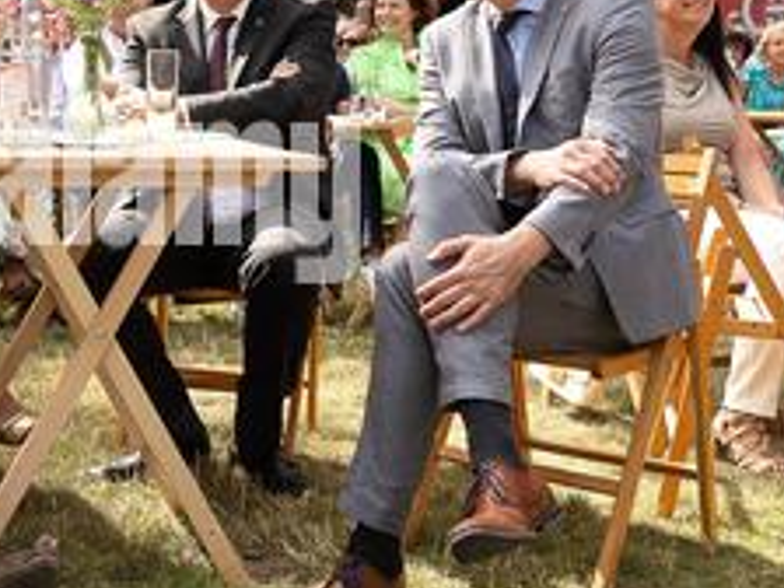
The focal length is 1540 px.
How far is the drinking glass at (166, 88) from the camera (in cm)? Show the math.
Edges: (161, 47), (165, 129)
Real size ~ 20.9 cm
Size in pixels = sqrt((165 - 161)**2 + (129 - 47)**2) = 82 px
Distance from the camera = focal length * real size / size in pixels = 1540 * 20.9 / 82 = 392.5 cm
